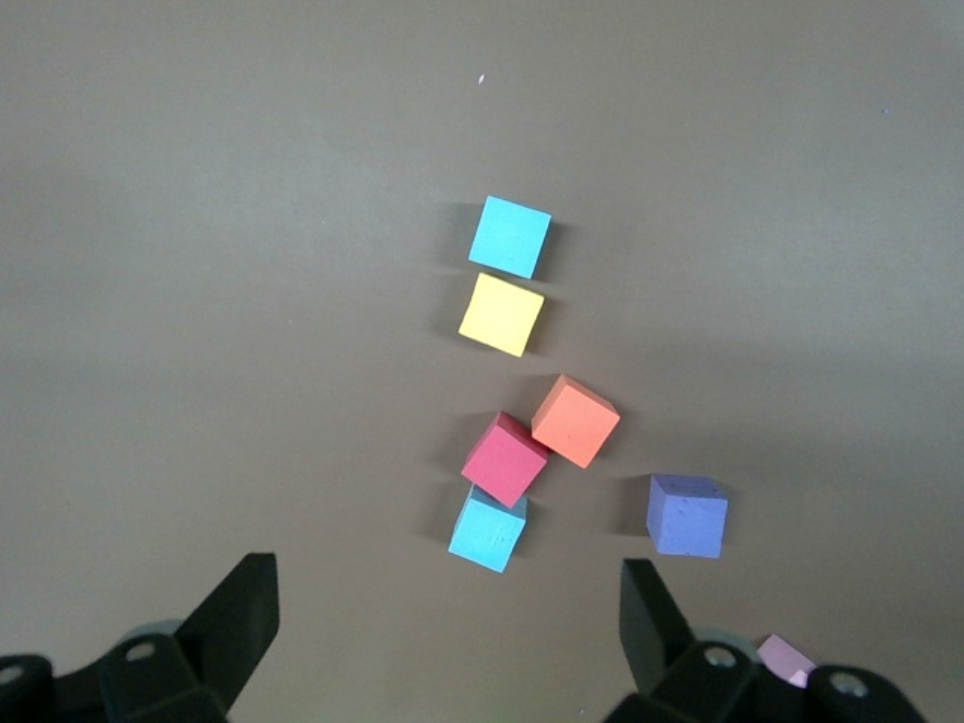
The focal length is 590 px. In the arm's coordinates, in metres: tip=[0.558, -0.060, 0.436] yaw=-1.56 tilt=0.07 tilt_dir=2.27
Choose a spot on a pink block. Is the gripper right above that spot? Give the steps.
Pink block: pixel (503, 463)
Where the gripper would land: (500, 371)
Error right in the picture ≈ 0.004 m
Error up in the picture ≈ -0.081 m
Picture right, in the arm's axes = (cos(yaw), sin(yaw)) = (cos(-1.56), sin(-1.56)) = (0.011, -1.000)
Picture up, in the arm's axes = (-sin(yaw), cos(yaw)) = (1.000, 0.011)
Move = error right × picture right + error up × picture up = 0.004 × (0.011, -1.000) + (-0.081) × (1.000, 0.011) = (-0.081, -0.005) m
Goal = tip + move = (0.558, -0.060) + (-0.081, -0.005) = (0.477, -0.065) m
Length of the move = √((-0.081)² + (-0.005)²) = 0.081 m
Lined up (within 0.02 m)? 0.081 ≥ 0.02, so no
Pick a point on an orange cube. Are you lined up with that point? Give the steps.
Orange cube: pixel (574, 420)
Where the gripper would land: (500, 371)
Error right in the picture ≈ 0.071 m
Error up in the picture ≈ -0.039 m
Picture right, in the arm's axes = (cos(yaw), sin(yaw)) = (cos(-1.56), sin(-1.56)) = (0.011, -1.000)
Picture up, in the arm's axes = (-sin(yaw), cos(yaw)) = (1.000, 0.011)
Move = error right × picture right + error up × picture up = 0.071 × (0.011, -1.000) + (-0.039) × (1.000, 0.011) = (-0.038, -0.071) m
Goal = tip + move = (0.558, -0.060) + (-0.038, -0.071) = (0.520, -0.131) m
Length of the move = √((-0.038)² + (-0.071)²) = 0.081 m
Lined up (within 0.02 m)? 0.081 ≥ 0.02, so no
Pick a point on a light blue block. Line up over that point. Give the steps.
Light blue block: pixel (509, 234)
Where the gripper would land: (500, 371)
Error right in the picture ≈ 0.012 m
Error up in the picture ≈ 0.132 m
Picture right, in the arm's axes = (cos(yaw), sin(yaw)) = (cos(-1.56), sin(-1.56)) = (0.011, -1.000)
Picture up, in the arm's axes = (-sin(yaw), cos(yaw)) = (1.000, 0.011)
Move = error right × picture right + error up × picture up = 0.012 × (0.011, -1.000) + 0.132 × (1.000, 0.011) = (0.132, -0.011) m
Goal = tip + move = (0.558, -0.060) + (0.132, -0.011) = (0.690, -0.071) m
Length of the move = √(0.132² + (-0.011)²) = 0.132 m
Lined up before the move (within 0.02 m)? 0.132 ≥ 0.02, so no
